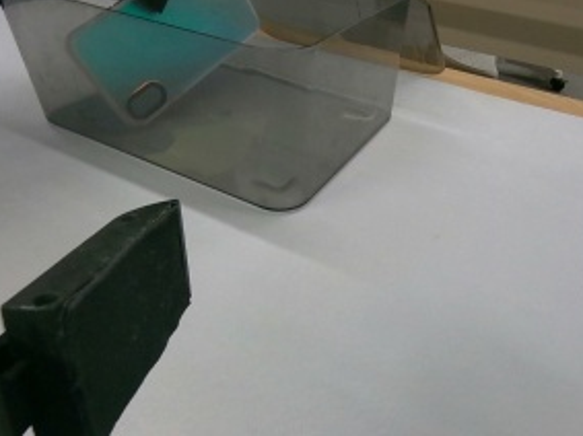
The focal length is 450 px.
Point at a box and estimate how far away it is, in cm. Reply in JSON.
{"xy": [256, 132], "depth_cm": 23.5}
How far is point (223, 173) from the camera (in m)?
0.26
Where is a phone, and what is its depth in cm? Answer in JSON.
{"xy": [145, 50], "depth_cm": 23.9}
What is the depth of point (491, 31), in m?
1.36
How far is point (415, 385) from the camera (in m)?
0.18
